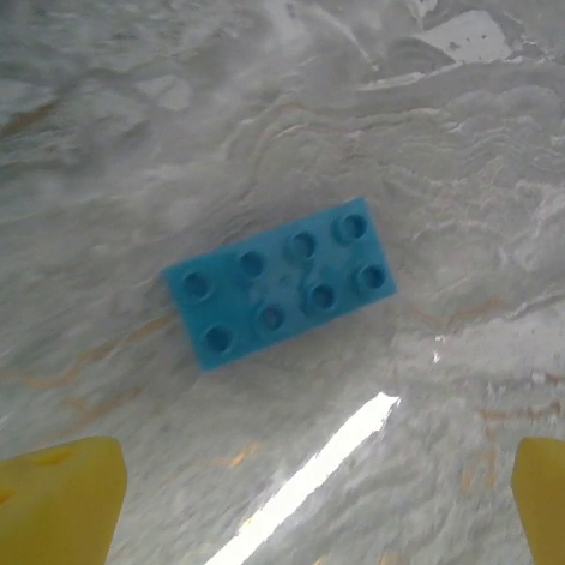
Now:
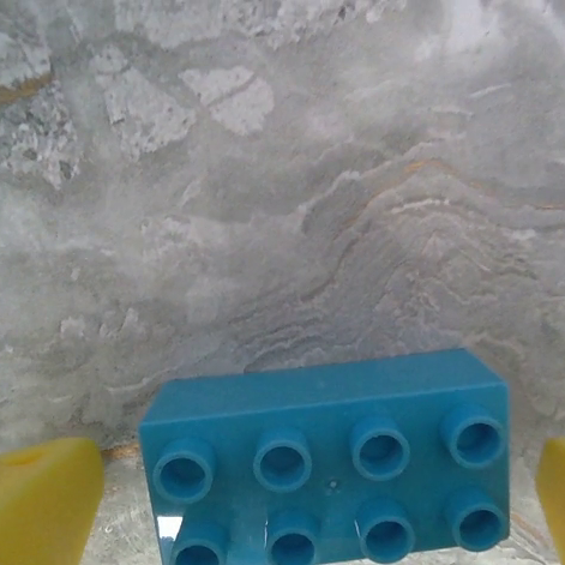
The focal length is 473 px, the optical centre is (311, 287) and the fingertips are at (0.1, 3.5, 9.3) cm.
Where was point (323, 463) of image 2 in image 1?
[275, 265]
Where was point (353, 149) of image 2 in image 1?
[243, 106]
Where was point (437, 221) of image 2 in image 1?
[303, 136]
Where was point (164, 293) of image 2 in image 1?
[154, 214]
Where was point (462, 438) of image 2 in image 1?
[346, 224]
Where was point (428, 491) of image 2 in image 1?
[339, 267]
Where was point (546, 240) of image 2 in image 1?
[368, 134]
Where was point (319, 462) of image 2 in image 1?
[273, 265]
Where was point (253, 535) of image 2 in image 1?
[245, 323]
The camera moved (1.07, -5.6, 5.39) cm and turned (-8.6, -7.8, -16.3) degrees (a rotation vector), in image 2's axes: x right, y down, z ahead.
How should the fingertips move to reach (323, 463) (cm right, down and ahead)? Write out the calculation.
Match in image 1: (275, 265)
Lens distortion: small
With the camera's turn undone = (275, 265) rotated by (8.6, 7.8, 16.3) degrees = (357, 193)
Parallax in y = 193 − 463 = -270 px
Pixels from centre = 193 − 287 = -94 px
Depth = (focal length × move down − pixels from centre × move ahead) ÷ parallax = (473 × (-5.6) − (-94) × 5.39) ÷ (-270) = (-2648.8 − (-506.66)) ÷ (-270) = -2142.14 ÷ (-270) = 7.9 cm
Right of the camera = (x − centre x) × depth ÷ focal length = (323 − 311) × 7.9 ÷ 473 = 0.2 cm
Down from the camera = (y − centre y) × depth ÷ focal length = (463 − 287) × 7.9 ÷ 473 = 2.9 cm
From the fingertips = (right, down, depth) − fingertips = (0.2, 2.9, 7.9) − (0.1, 3.5, 9.3) = (0.1, -0.6, -1.4) cm
Between the fingers? maybe
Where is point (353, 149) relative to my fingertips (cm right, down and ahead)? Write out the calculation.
Match in image 1: (243, 106)
Lens distortion: small
With the camera's turn undone = (243, 106) rotated by (8.6, 7.8, 16.3) degrees = (372, 17)
Parallax in y = 17 − 149 = -132 px
Pixels from centre = 17 − 287 = -270 px
Depth = (focal length × move down − pixels from centre × move ahead) ÷ parallax = (473 × (-5.6) − (-270) × 5.39) ÷ (-132) = (-2648.8 − (-1455.3)) ÷ (-132) = -1193.5 ÷ (-132) = 9.0 cm
Right of the camera = (x − centre x) × depth ÷ focal length = (353 − 311) × 9.0 ÷ 473 = 0.8 cm
Down from the camera = (y − centre y) × depth ÷ focal length = (149 − 287) × 9.0 ÷ 473 = -2.6 cm
From the fingertips = (right, down, depth) − fingertips = (0.8, -2.6, 9.0) − (0.1, 3.5, 9.3) = (0.7, -6.1, -0.3) cm
Between the fingers? no
